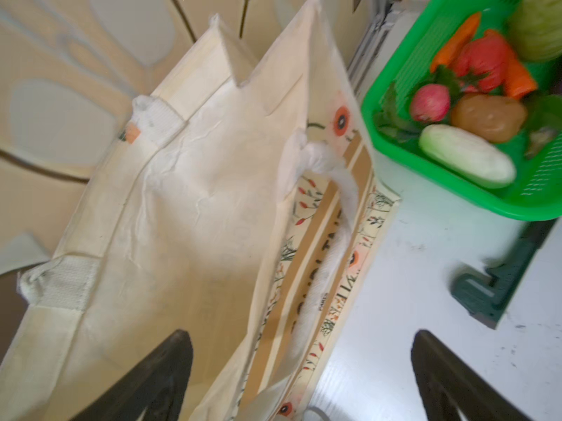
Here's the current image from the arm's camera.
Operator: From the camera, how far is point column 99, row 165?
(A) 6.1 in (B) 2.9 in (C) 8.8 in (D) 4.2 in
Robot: C
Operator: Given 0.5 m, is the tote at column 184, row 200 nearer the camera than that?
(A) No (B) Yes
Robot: B
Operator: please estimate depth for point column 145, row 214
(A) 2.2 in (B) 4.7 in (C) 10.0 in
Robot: C
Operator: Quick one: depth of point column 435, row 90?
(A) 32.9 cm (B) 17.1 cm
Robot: A
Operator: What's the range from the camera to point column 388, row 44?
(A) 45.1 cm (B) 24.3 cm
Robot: A
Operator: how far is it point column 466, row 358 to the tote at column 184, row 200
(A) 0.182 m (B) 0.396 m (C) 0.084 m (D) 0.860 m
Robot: B
